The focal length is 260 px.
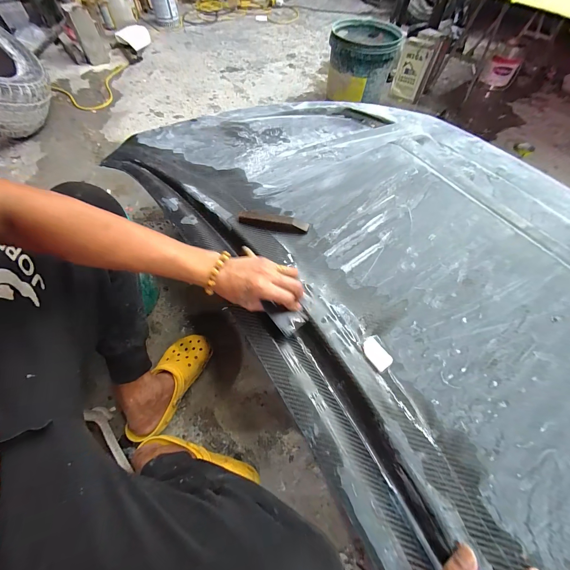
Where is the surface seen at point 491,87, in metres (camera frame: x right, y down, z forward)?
(1.230, -1.177, 1.561)

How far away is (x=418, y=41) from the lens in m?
1.319

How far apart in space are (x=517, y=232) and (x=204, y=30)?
2.485 metres

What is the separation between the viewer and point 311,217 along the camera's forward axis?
520 millimetres

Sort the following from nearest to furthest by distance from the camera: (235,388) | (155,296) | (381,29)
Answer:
(235,388)
(155,296)
(381,29)

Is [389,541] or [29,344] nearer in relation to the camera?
[389,541]

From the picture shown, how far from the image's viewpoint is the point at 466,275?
42.6cm

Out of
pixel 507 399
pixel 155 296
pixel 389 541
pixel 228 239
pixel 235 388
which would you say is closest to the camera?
pixel 389 541

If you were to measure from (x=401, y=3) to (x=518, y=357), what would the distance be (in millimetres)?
2285

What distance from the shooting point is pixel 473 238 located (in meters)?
0.452

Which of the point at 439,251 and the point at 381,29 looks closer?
the point at 439,251

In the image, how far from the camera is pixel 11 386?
1.174ft

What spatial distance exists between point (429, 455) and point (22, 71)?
187.0 centimetres

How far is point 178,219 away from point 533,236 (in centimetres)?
65.3

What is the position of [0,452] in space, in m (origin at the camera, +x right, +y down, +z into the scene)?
(-0.300, 0.176, 0.277)

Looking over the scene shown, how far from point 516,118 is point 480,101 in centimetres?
27.2

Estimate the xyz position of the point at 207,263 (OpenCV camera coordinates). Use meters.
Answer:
(-0.114, -0.032, 0.388)

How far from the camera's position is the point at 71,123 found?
1219 mm

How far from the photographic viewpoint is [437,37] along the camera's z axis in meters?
1.311

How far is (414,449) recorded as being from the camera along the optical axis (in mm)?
337

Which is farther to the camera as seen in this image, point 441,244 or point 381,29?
point 381,29

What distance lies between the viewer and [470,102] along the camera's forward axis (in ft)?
5.349

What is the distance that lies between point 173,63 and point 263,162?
59.26 inches
